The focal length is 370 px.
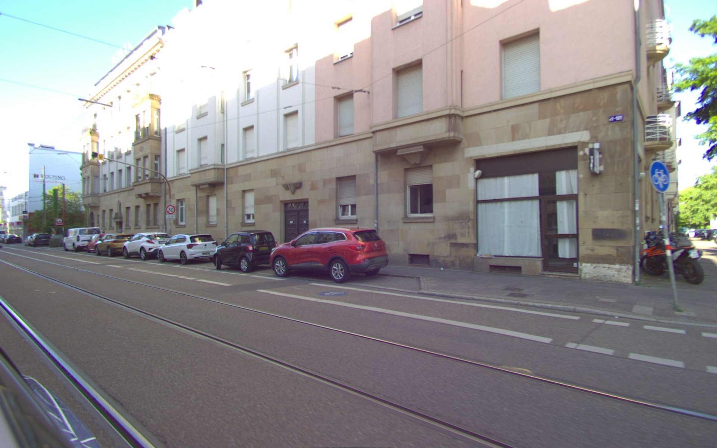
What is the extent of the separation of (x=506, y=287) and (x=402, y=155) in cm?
602

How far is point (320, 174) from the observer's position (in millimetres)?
17058

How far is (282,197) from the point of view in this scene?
18.8 m

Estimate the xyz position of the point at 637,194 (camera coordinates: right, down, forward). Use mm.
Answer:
(7444, -712, 9752)

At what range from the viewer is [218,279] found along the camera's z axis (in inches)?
501

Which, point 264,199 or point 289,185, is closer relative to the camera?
point 289,185

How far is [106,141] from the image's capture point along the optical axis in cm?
3824

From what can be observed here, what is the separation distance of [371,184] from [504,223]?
545 cm

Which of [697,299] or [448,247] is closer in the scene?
[697,299]

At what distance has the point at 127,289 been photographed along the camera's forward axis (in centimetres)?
1040

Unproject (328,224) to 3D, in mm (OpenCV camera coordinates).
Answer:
(-1106, 84, 16677)

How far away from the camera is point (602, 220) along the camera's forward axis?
9.86 metres

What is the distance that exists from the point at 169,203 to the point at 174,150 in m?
3.86

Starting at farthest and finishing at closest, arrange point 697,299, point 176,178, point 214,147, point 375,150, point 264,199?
1. point 176,178
2. point 214,147
3. point 264,199
4. point 375,150
5. point 697,299

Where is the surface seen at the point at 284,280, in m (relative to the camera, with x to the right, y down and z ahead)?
(-2.31, 1.89, 12.55)

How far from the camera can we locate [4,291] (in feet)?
33.1

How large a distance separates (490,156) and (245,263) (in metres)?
9.40

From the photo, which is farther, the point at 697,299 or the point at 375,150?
the point at 375,150

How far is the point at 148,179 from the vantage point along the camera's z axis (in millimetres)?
28728

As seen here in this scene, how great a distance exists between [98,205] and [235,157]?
2693 centimetres

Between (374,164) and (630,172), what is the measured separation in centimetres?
822

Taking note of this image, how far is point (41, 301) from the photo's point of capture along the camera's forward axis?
8394mm

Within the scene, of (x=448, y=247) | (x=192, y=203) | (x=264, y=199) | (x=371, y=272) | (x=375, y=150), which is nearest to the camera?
(x=371, y=272)
